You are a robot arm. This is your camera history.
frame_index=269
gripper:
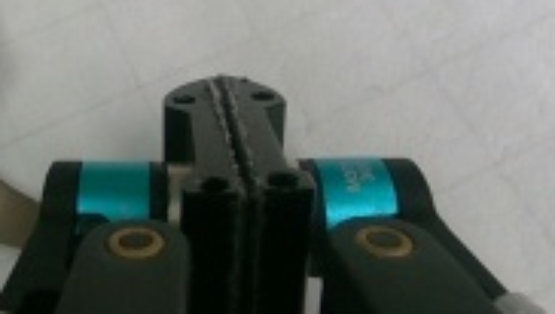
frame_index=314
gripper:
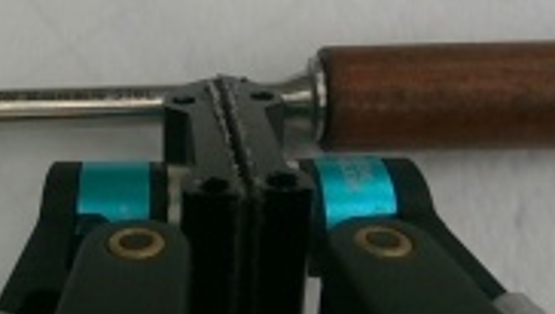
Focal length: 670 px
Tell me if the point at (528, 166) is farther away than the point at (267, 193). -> Yes.
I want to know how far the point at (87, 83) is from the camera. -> About 4.6 inches.
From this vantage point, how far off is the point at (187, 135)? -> About 3.5 inches.
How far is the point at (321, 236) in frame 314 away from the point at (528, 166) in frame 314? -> About 2.2 inches.
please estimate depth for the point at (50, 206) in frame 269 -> About 3.1 inches.
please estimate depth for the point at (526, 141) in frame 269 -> About 4.8 inches.
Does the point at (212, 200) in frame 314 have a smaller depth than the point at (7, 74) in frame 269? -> Yes.
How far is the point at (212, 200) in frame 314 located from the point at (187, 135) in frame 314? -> About 0.8 inches.
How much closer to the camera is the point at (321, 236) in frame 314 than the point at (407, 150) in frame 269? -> 1.5 inches.
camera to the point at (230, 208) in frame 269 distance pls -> About 2.9 inches.
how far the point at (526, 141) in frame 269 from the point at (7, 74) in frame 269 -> About 3.6 inches.
